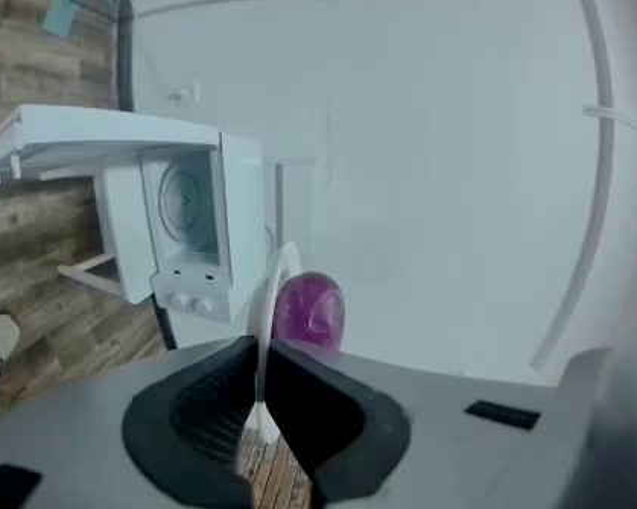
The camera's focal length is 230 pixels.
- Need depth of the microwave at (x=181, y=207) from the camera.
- Approx. 56.7 cm
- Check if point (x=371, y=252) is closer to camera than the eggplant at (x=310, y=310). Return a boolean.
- False
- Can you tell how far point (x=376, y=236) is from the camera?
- Approx. 81.8 cm
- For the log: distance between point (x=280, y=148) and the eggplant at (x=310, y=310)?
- Approx. 69.9 cm
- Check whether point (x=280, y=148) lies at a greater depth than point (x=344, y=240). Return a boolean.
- False
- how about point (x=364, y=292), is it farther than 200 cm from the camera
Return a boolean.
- False
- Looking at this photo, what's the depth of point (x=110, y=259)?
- Approx. 64.5 cm
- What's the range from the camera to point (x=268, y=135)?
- Approx. 68.9 cm
